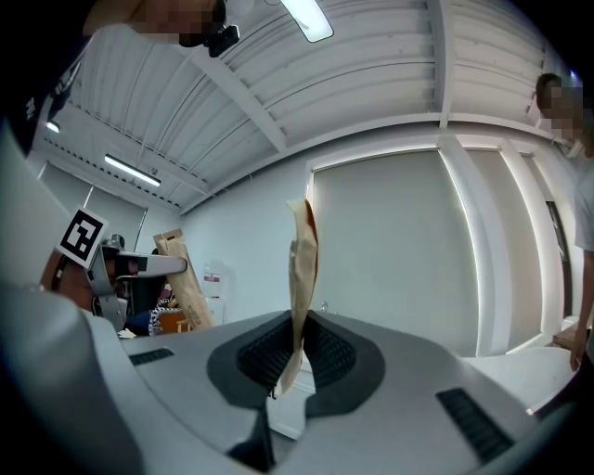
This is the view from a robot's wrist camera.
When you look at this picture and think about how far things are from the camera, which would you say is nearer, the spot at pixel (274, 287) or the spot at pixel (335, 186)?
spot at pixel (274, 287)
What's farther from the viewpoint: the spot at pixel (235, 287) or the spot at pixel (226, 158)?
spot at pixel (226, 158)
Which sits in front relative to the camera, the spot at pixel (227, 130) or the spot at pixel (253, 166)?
spot at pixel (227, 130)
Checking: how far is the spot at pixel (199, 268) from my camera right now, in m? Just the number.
2.14
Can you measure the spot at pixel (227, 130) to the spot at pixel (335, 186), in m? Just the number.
1.60
